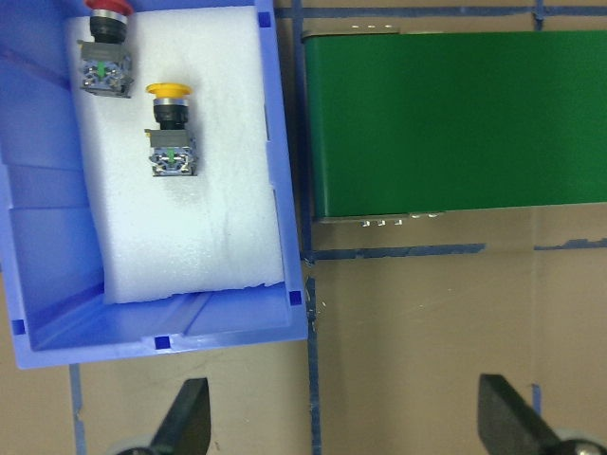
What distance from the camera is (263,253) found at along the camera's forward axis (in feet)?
1.384

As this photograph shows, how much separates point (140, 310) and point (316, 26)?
320 millimetres

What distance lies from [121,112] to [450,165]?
0.989ft

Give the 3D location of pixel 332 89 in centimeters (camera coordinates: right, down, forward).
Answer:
(2.2, -11.8, 37.2)

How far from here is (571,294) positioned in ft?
1.561

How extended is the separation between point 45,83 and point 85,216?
11.8cm

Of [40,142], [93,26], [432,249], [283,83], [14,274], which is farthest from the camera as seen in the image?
[432,249]

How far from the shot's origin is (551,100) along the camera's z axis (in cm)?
38.6

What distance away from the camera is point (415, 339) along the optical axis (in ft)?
1.542

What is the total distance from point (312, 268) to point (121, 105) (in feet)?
0.792

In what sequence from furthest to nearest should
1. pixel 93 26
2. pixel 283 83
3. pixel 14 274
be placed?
pixel 283 83
pixel 93 26
pixel 14 274

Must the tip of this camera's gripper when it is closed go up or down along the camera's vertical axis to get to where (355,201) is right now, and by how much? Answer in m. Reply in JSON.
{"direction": "up", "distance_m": 0.082}

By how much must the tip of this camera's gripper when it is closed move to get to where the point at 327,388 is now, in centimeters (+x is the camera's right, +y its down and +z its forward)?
(1.0, 11.2, 30.8)

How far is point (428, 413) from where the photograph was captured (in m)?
0.477

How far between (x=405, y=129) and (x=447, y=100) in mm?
44

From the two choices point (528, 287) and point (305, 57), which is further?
point (528, 287)

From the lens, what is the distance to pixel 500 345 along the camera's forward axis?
0.476 metres

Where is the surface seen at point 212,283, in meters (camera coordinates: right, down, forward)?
(-0.089, 0.052, 0.421)

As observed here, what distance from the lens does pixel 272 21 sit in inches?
11.99

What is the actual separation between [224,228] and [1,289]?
0.235 metres

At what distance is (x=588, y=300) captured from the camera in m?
0.477

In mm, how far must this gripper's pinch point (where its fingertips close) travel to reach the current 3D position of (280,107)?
207

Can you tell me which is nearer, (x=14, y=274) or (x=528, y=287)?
(x=14, y=274)

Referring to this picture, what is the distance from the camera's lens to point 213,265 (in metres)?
0.420

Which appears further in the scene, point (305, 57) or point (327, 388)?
point (327, 388)

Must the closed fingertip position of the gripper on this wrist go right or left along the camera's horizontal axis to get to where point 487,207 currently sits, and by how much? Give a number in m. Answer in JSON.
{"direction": "right", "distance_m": 0.147}

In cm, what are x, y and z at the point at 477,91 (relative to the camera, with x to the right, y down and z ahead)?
(14.8, -11.9, 37.9)
